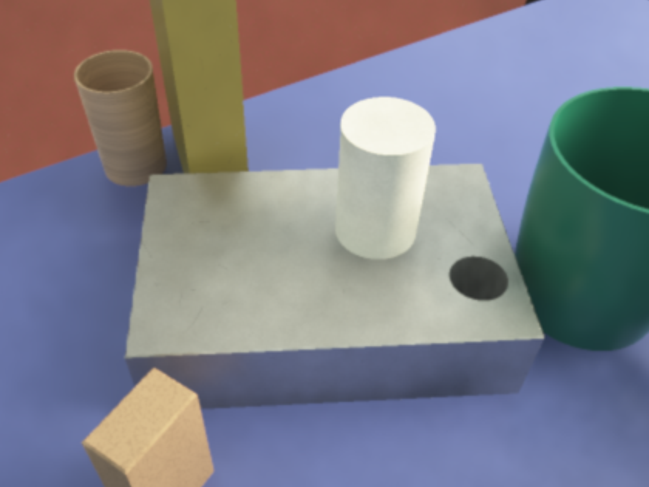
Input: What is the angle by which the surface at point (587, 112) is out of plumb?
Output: 0 degrees
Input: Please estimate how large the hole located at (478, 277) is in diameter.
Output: 22 mm
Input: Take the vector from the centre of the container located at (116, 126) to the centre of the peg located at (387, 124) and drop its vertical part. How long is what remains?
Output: 139 mm
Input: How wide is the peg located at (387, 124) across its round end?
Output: 31 mm
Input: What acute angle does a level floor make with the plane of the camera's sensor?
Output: 44 degrees
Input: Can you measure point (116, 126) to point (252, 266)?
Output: 107 mm
